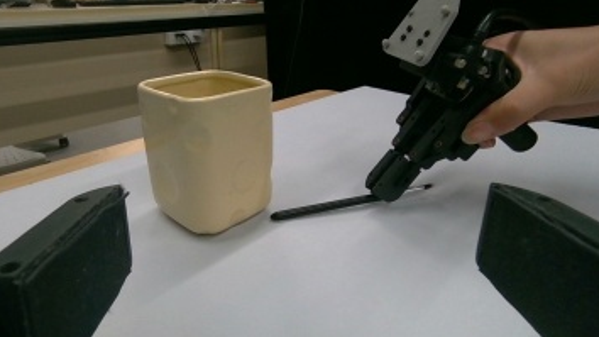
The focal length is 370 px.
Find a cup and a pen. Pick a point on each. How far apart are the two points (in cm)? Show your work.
Cup: pixel (210, 151), depth ~ 24.8 cm
Pen: pixel (322, 204), depth ~ 31.7 cm
Offset in the image plane ~ 9.5 cm
Depth offset = 31.7 - 24.8 = 6.9 cm
Distance = sqrt(offset in the image plane**2 + depth offset**2) = sqrt(9.5**2 + 6.9**2) = 11.7 cm
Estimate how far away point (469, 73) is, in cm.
25.7
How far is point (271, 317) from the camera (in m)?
0.215
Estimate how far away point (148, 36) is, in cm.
145.6
